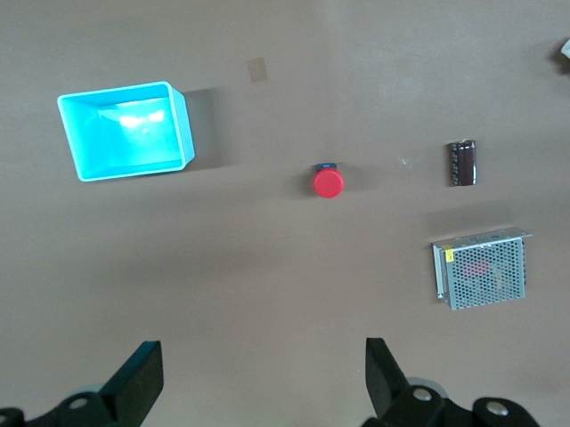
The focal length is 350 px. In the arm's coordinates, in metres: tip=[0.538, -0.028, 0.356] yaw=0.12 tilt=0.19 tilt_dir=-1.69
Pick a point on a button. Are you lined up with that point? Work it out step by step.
Button: at (329, 181)
Where the gripper would land: (291, 193)
Error right in the picture ≈ 0.051 m
Error up in the picture ≈ 0.028 m
Picture right, in the arm's axes = (cos(yaw), sin(yaw)) = (cos(0.12), sin(0.12)) = (0.993, 0.120)
Picture up, in the arm's axes = (-sin(yaw), cos(yaw)) = (-0.120, 0.993)
Move = error right × picture right + error up × picture up = 0.051 × (0.993, 0.120) + 0.028 × (-0.120, 0.993) = (0.047, 0.034) m
Goal = tip + move = (0.538, -0.028) + (0.047, 0.034) = (0.585, 0.006) m
Distance to move = √(0.047² + 0.034²) = 0.058 m
Lined up (within 0.02 m)? 0.058 ≥ 0.02, so no
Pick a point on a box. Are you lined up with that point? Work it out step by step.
Box: at (125, 131)
Where the gripper would land: (291, 193)
Error right in the picture ≈ -0.241 m
Error up in the picture ≈ 0.098 m
Picture right, in the arm's axes = (cos(yaw), sin(yaw)) = (cos(0.12), sin(0.12)) = (0.993, 0.120)
Picture up, in the arm's axes = (-sin(yaw), cos(yaw)) = (-0.120, 0.993)
Move = error right × picture right + error up × picture up = -0.241 × (0.993, 0.120) + 0.098 × (-0.120, 0.993) = (-0.251, 0.068) m
Goal = tip + move = (0.538, -0.028) + (-0.251, 0.068) = (0.287, 0.040) m
Distance to move = √((-0.251)² + 0.068²) = 0.260 m
Lined up (within 0.02 m)? 0.260 ≥ 0.02, so no
